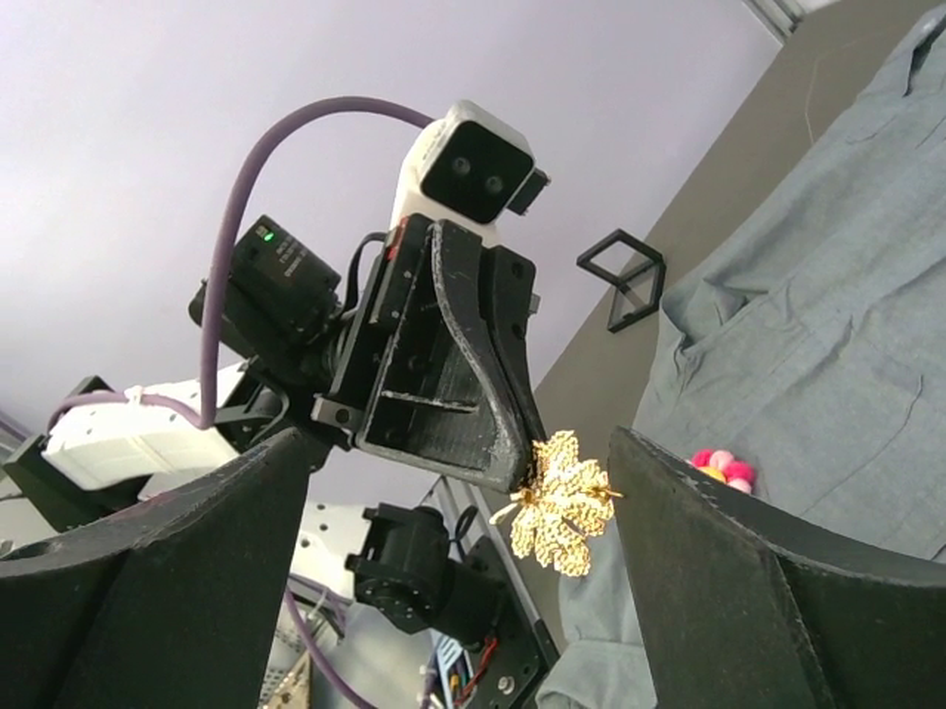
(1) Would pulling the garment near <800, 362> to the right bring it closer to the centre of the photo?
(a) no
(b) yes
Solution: (a) no
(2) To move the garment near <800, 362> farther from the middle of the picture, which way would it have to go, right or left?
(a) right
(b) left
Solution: (a) right
